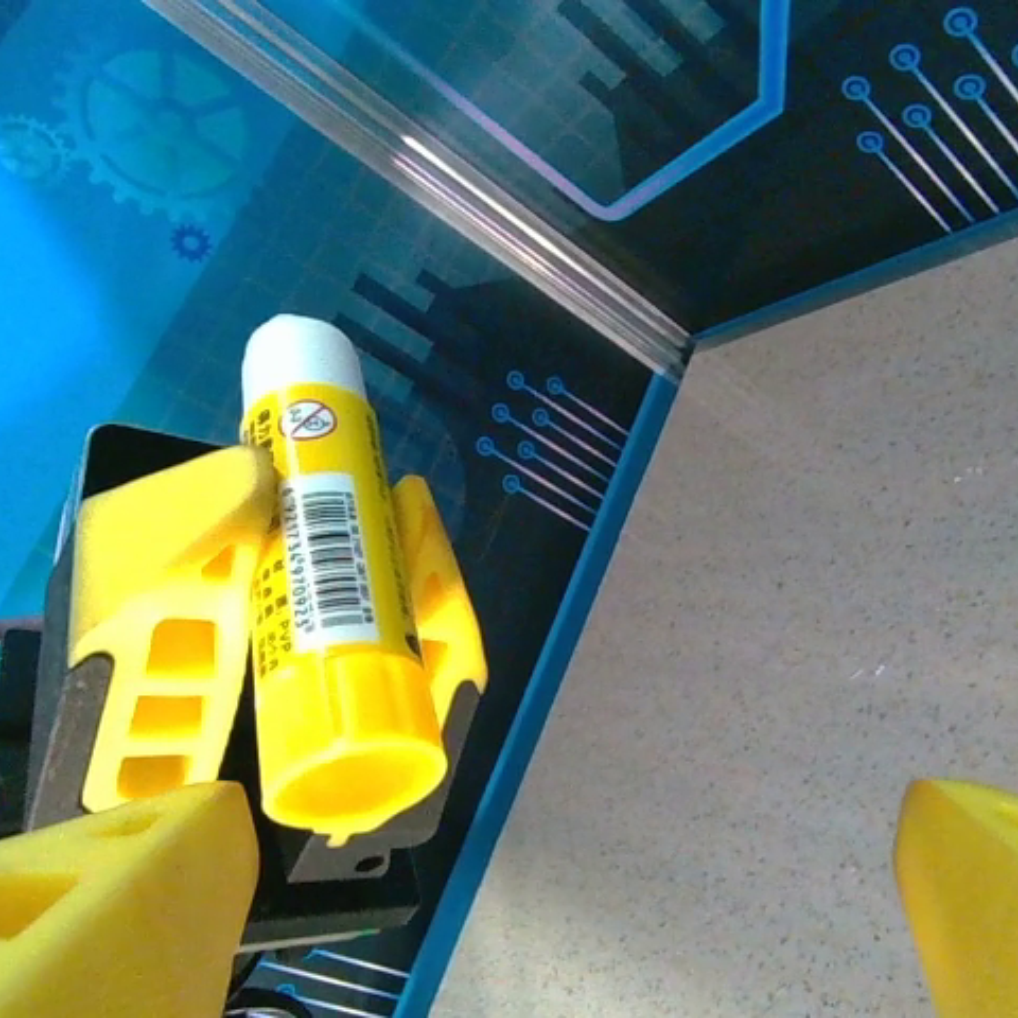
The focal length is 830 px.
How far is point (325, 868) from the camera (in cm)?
15.5
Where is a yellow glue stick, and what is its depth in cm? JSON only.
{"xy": [348, 726], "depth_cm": 10.7}
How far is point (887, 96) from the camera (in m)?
0.526
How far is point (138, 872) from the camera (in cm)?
7.1
